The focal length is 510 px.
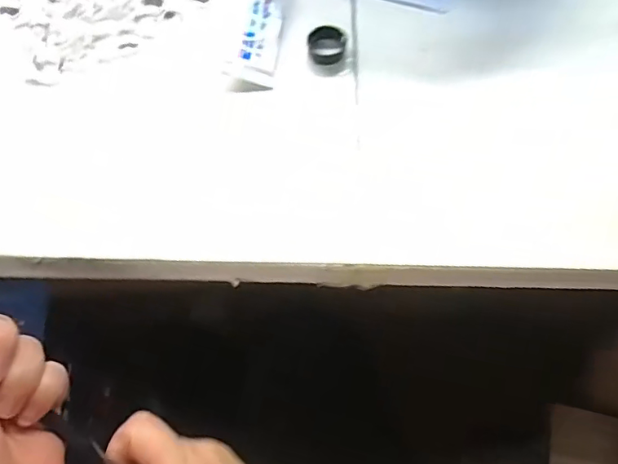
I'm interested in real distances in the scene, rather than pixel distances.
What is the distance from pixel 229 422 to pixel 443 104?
57.5cm

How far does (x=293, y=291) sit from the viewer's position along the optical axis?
2.659ft

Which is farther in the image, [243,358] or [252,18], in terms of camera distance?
[243,358]

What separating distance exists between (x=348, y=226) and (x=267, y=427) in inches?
18.95

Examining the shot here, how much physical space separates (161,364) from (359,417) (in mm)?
308

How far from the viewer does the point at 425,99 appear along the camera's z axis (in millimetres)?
393

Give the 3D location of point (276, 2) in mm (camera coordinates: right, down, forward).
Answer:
(-26, -170, 393)

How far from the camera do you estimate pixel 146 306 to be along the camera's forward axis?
72.9 centimetres

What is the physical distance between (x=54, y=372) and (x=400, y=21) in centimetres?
34.1

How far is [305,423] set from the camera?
77.1 cm

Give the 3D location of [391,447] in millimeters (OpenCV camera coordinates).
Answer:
(120, 320, 751)

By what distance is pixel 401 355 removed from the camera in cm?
77.7

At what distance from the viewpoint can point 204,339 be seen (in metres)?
0.77

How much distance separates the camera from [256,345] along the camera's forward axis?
792 mm

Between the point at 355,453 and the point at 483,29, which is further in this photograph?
the point at 355,453

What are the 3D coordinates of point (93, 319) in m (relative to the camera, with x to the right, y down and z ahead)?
(-0.297, 0.122, 0.680)

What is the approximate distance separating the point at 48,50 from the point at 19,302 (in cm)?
28.0

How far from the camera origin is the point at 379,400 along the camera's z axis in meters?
0.77

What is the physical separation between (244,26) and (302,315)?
510 millimetres

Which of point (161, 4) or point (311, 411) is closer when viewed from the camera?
point (161, 4)

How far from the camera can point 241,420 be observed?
0.76 m
